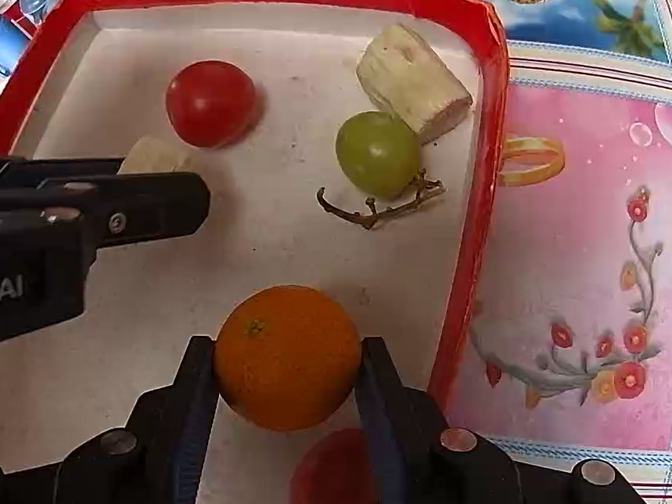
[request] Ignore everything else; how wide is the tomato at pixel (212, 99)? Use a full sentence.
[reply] From the image, the width of the tomato at pixel (212, 99) is estimated at 3.2 cm.
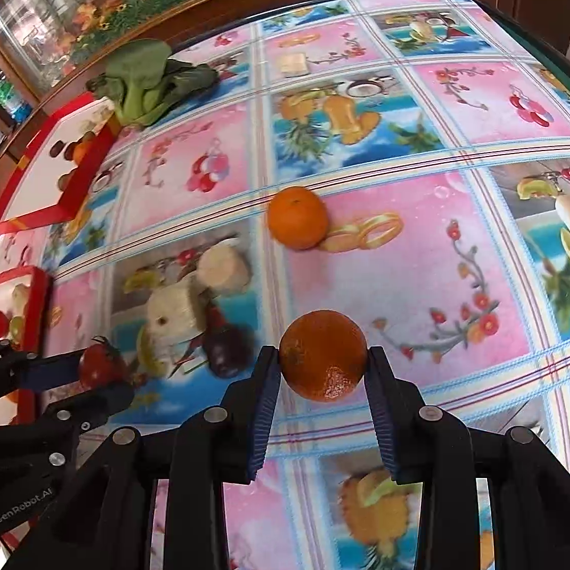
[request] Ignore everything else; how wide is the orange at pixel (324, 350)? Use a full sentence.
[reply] From the image, the width of the orange at pixel (324, 350) is estimated at 3.3 cm.
